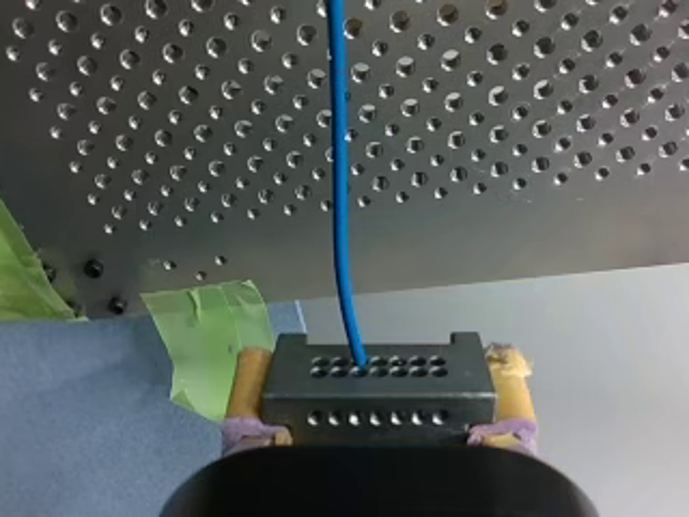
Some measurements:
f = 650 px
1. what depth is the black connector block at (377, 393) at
Roughly 10.8cm
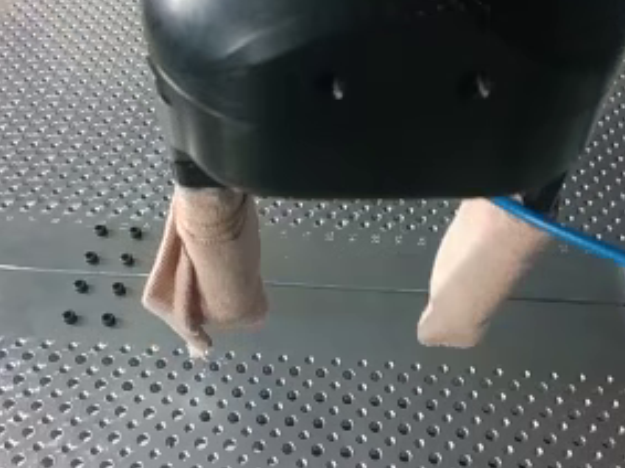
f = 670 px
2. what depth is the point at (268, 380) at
Roughly 48.7cm
